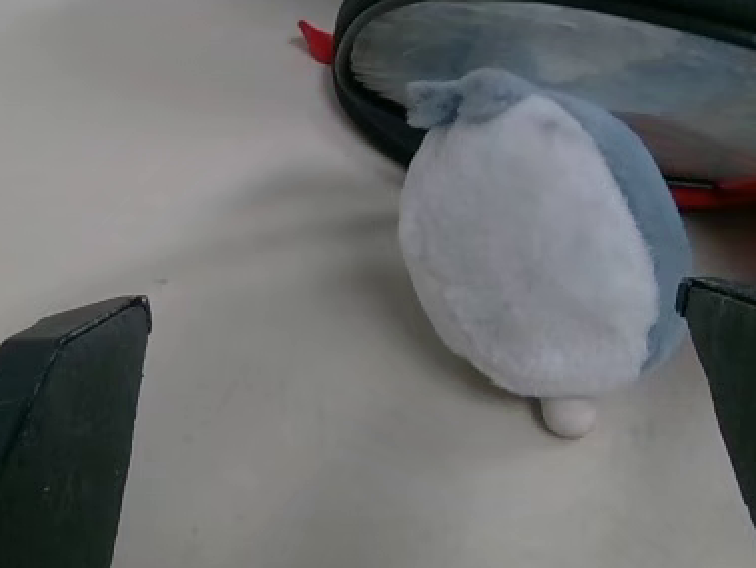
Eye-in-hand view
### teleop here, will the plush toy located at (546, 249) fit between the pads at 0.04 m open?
No.

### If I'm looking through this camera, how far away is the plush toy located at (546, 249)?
15.9 cm.

